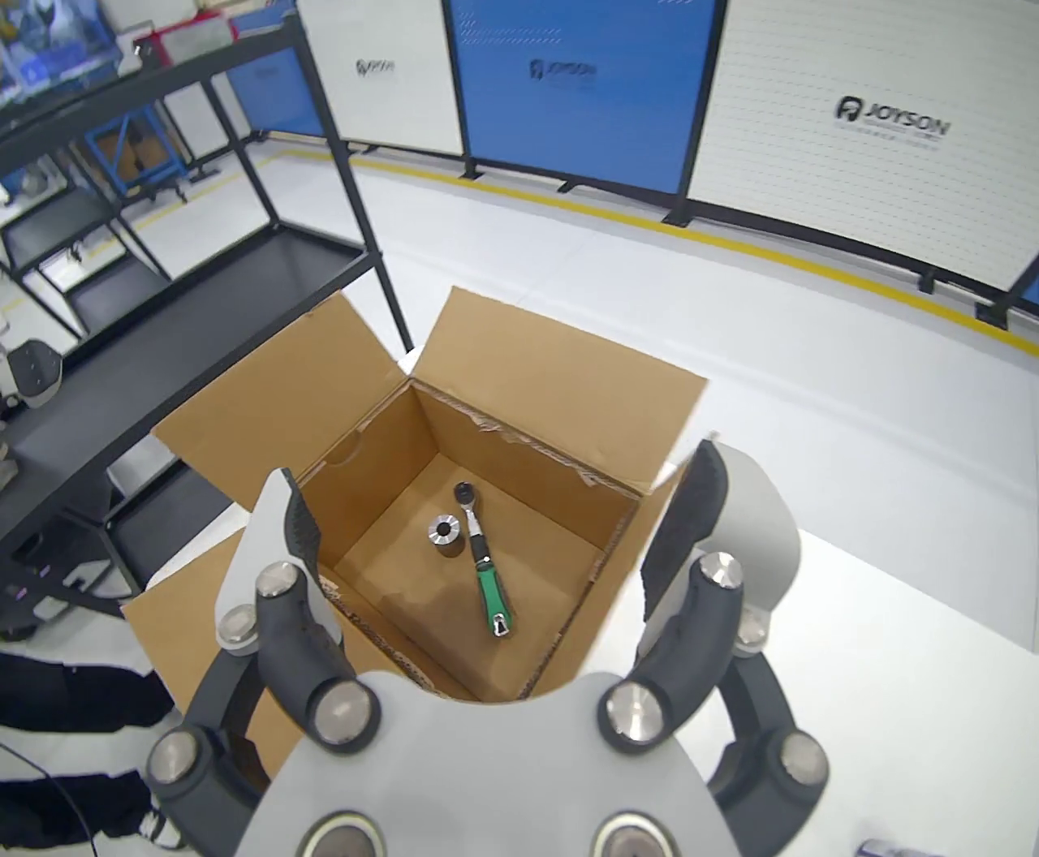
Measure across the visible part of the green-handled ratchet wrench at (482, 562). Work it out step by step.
Actual size ≈ 18.6 cm
Endpoints: (458, 483), (505, 636)
Apparent size = sqrt((505 - 458)^2 + (636 - 483)^2) = 160 px
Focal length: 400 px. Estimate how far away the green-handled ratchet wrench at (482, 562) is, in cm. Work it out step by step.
Depth = focal length * actual size / apparent size = 400 * 18.6 / 160 = 46.5 cm
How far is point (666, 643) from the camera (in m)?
0.067
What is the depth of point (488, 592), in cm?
43.7
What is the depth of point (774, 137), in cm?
165.9
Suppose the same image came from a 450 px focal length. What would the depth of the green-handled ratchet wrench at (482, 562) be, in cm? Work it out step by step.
Depth = focal length * actual size / apparent size = 450 * 18.6 / 160 = 52.3 cm
